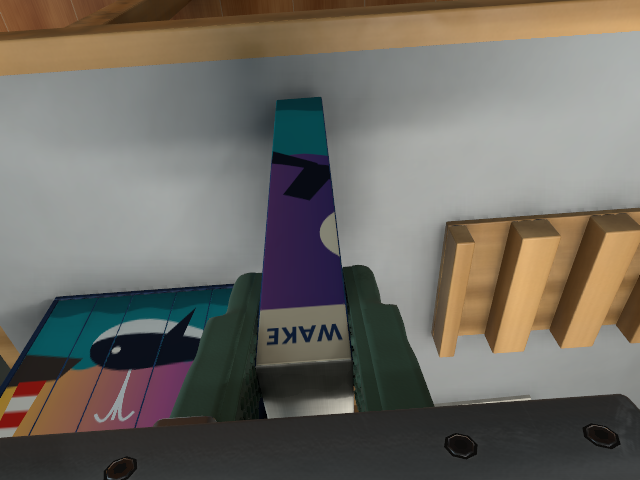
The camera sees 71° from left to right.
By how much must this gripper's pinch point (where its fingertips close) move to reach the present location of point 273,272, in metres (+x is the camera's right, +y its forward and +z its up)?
(-0.010, -0.019, 0.009)

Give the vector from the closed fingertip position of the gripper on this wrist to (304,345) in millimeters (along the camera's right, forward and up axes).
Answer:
(1, -42, -9)

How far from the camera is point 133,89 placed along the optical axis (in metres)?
0.261

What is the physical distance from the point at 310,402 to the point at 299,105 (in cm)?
16.8

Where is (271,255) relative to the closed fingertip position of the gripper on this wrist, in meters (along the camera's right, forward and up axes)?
(-0.011, -0.012, 0.014)

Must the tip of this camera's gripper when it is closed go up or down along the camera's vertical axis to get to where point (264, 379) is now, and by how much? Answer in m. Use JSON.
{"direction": "down", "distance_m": 0.018}

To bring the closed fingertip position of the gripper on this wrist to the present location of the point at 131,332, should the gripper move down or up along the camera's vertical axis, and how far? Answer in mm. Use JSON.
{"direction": "down", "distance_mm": 46}

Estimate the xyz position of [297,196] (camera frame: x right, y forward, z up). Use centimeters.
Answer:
(-0.9, 17.7, 1.7)

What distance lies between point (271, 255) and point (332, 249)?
21 mm

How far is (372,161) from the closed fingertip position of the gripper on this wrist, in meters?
0.156

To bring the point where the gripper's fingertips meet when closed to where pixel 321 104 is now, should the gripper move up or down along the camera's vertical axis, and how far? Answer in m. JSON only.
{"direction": "up", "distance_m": 0.093}

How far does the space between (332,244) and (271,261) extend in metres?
0.022

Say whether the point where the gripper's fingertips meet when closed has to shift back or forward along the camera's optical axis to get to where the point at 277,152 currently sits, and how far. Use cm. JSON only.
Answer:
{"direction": "forward", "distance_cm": 4.3}

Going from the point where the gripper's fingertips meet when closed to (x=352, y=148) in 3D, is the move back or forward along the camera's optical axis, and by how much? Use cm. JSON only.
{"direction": "forward", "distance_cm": 12.7}

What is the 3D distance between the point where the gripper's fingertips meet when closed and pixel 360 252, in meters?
0.181

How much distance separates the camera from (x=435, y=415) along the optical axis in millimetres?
72

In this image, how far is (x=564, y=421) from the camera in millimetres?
69

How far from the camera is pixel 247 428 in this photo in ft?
0.237

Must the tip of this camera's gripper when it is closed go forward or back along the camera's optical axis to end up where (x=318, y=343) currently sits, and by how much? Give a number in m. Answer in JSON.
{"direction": "back", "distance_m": 0.041}

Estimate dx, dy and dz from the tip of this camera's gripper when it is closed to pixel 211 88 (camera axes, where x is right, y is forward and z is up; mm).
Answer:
(-59, 100, 108)
